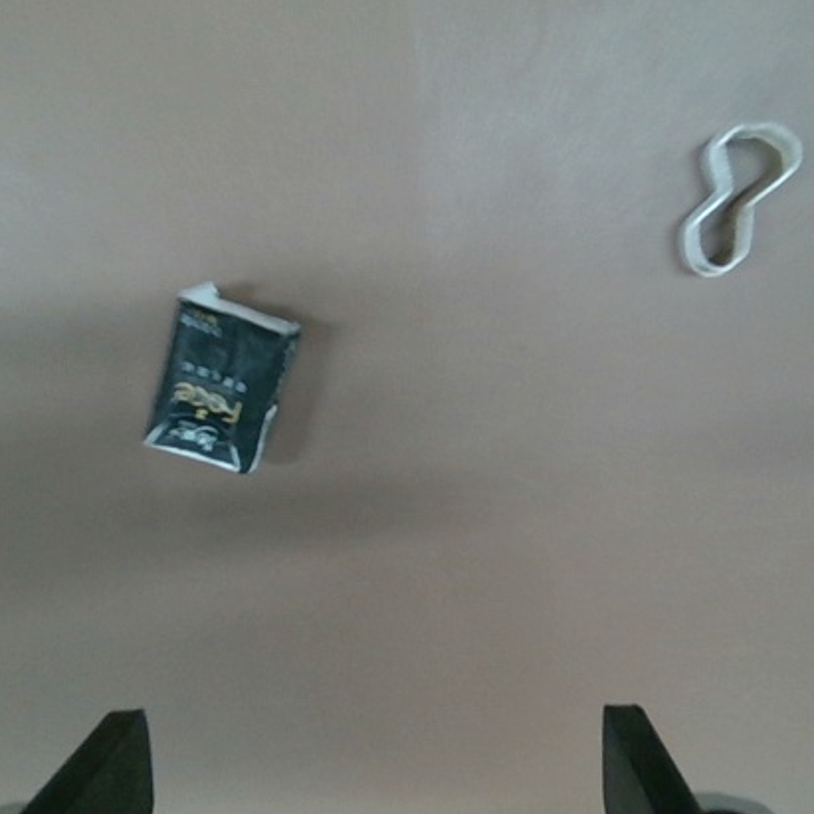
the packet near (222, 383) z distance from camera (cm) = 35
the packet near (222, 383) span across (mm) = 53
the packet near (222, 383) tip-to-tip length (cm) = 8
